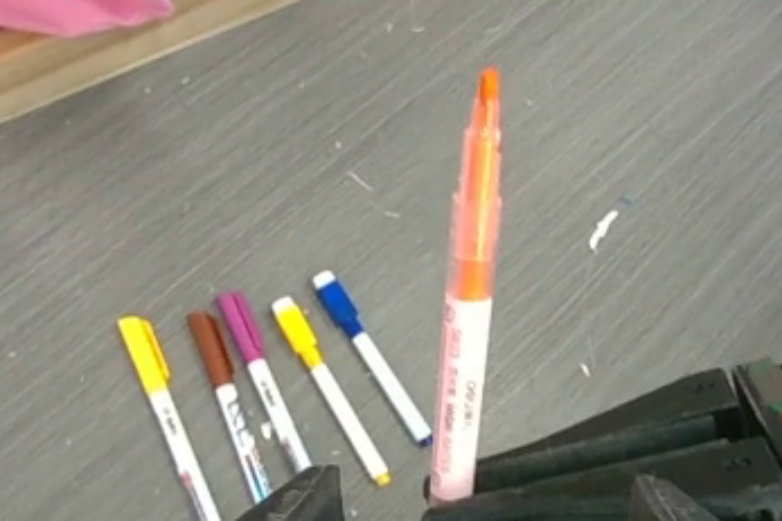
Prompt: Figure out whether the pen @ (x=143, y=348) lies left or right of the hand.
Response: left

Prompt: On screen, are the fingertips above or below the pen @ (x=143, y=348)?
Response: below

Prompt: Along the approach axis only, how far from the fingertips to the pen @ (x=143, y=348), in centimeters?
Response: about 22 cm

